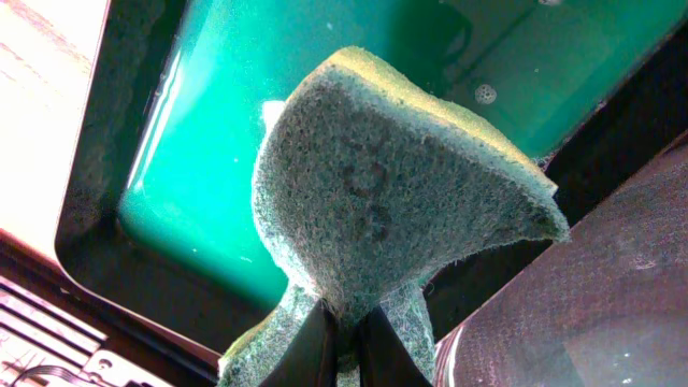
The distance between the camera and the sponge at (376,204) comes out to 7.9 centimetres.
The depth at the small green tray at (204,161) is 19.0 centimetres.
The small green tray at (204,161) and the sponge at (376,204) are 14.0 centimetres apart.
The range from the camera to the spot at pixel (632,186) is 16.8 centimetres.
The direct distance between the spot at pixel (149,119) and the spot at pixel (98,280) works out to 9.6 centimetres.
The spot at pixel (231,62) has a depth from the camera of 16.4 centimetres.
